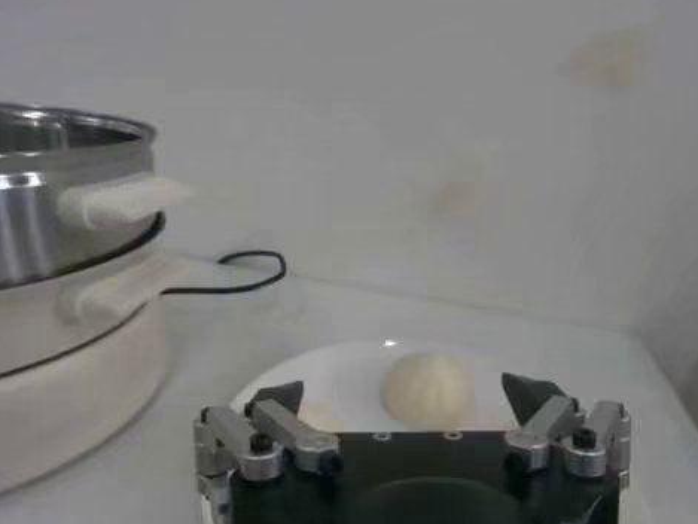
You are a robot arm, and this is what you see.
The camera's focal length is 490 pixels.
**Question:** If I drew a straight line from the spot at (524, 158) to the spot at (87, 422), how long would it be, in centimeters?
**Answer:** 51.1 cm

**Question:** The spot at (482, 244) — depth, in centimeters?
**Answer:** 61.9 cm

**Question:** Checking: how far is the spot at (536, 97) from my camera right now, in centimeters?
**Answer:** 55.4 cm

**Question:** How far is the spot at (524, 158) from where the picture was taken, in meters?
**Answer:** 0.576 m

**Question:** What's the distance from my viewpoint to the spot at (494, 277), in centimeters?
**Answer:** 62.7 cm

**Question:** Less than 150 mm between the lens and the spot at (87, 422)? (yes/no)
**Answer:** No

